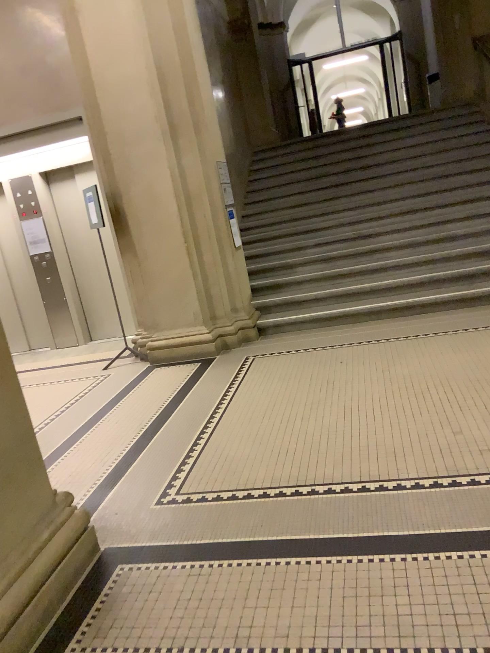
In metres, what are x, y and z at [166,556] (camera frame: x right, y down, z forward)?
(-0.33, 1.01, 2.31)

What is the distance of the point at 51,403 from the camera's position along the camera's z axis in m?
4.75

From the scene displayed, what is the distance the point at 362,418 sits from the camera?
10.7 ft

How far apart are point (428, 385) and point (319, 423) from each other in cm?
82

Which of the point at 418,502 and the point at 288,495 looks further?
the point at 288,495

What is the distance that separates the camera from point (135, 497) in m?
2.84

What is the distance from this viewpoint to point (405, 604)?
5.91 feet

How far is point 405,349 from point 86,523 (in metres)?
2.89

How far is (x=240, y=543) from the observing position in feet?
7.58

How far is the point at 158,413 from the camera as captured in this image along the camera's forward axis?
4039 mm

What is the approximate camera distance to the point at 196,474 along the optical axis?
9.73 feet

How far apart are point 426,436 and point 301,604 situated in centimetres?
131

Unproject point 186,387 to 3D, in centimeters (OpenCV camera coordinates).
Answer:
(-48, 57, 451)

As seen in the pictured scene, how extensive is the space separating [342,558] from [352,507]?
325 millimetres

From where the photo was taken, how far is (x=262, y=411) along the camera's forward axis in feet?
12.2

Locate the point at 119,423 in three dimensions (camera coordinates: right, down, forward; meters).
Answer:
(-0.91, 0.76, 3.97)

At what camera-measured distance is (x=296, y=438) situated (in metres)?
3.18

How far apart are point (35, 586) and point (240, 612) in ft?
2.53

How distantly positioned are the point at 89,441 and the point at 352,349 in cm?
227
